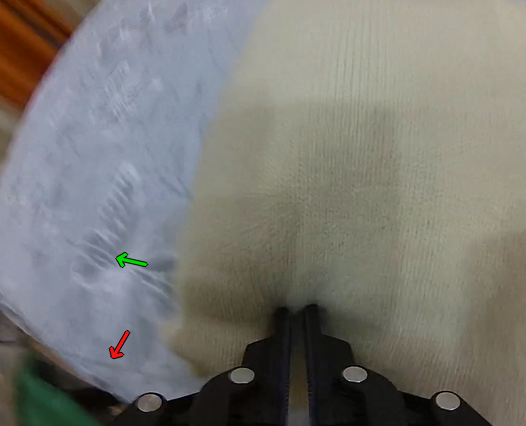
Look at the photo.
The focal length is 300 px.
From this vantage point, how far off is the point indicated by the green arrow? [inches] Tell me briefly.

8.6 inches or so.

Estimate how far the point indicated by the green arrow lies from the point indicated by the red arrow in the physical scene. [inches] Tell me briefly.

About 3.1 inches apart.

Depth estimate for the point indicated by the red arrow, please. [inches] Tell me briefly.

7.8 inches or so.

